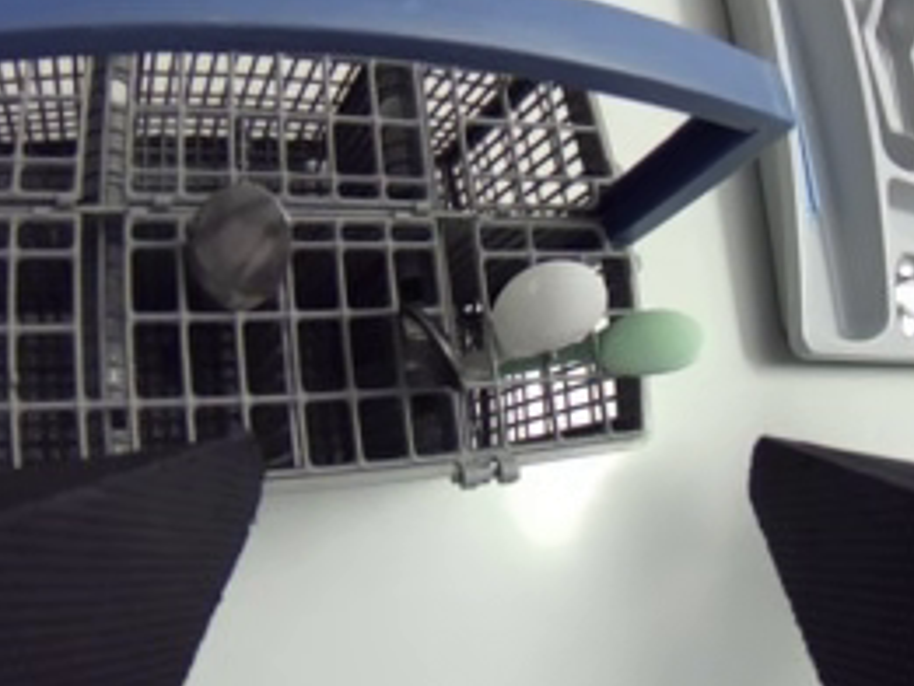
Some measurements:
Query: The white spoon at pixel 548,309 — how long is it?
A) 1.3 inches B) 0.6 inches C) 0.4 inches D) 0.9 inches
Result: A)
Query: How far would I have to move to get from the dark spoon at pixel 243,236 to the white spoon at pixel 548,309 in a straight line?
A) 6.5 inches B) 3.2 inches
Result: B)
